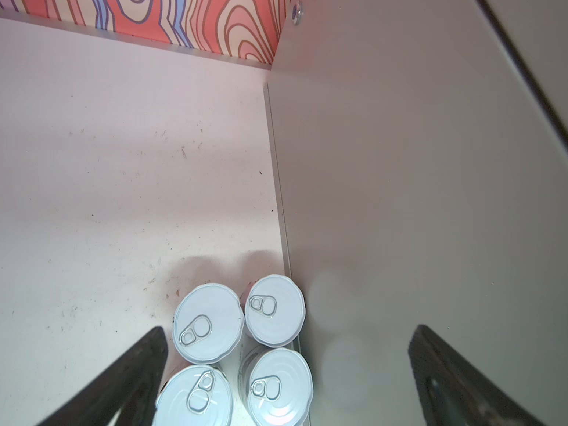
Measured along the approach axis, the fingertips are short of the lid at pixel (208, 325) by 12.2 cm.
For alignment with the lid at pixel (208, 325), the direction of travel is left.
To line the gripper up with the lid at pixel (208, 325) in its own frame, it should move 8.3 cm left and 14.4 cm down.
